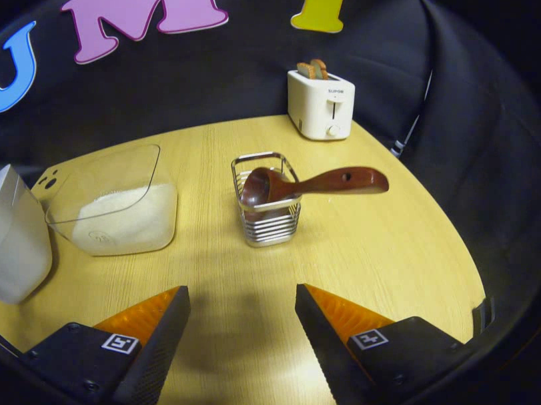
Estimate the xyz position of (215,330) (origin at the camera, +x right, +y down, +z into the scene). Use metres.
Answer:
(-0.060, 0.179, 0.213)

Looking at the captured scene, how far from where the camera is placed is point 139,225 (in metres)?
0.236

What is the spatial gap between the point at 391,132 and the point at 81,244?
92.8 cm

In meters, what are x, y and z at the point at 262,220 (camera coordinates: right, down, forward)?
(-0.009, 0.025, 0.260)

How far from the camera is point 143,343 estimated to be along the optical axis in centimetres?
6.5

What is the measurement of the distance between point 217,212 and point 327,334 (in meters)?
0.296

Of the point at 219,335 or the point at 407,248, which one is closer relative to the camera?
the point at 219,335

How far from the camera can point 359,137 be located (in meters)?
0.524

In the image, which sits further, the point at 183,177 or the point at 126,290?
the point at 183,177

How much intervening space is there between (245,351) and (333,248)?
201 millimetres

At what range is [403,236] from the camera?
311 millimetres

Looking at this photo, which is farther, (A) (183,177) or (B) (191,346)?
(A) (183,177)

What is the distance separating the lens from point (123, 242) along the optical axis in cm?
24.9

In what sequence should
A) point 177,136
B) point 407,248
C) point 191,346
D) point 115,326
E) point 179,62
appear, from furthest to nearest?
point 177,136 > point 179,62 > point 407,248 > point 191,346 > point 115,326

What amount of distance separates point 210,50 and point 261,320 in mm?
599

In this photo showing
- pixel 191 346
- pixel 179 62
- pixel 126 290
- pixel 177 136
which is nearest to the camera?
pixel 191 346

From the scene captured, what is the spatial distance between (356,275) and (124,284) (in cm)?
33.9

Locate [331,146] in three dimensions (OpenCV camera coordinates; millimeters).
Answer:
(149, -149, 488)

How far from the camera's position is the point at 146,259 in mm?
281

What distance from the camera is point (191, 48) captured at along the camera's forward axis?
13.64 inches

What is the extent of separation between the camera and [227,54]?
0.394 meters

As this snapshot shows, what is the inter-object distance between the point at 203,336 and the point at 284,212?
0.204m

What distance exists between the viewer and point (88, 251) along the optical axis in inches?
9.85
